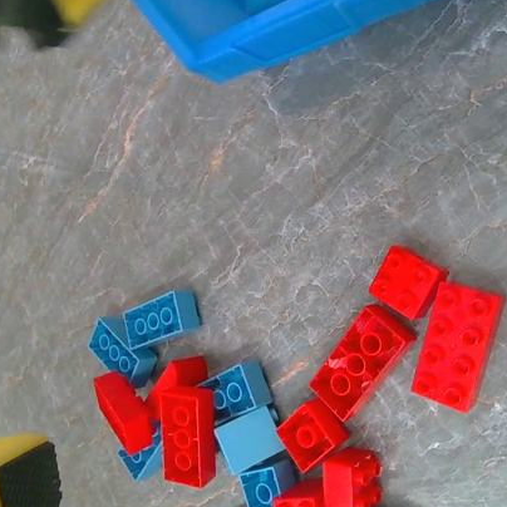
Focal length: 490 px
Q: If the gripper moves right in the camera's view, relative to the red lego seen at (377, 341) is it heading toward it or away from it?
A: Toward it
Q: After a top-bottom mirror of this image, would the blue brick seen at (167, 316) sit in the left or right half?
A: Left
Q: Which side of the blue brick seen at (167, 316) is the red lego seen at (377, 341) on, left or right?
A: Right
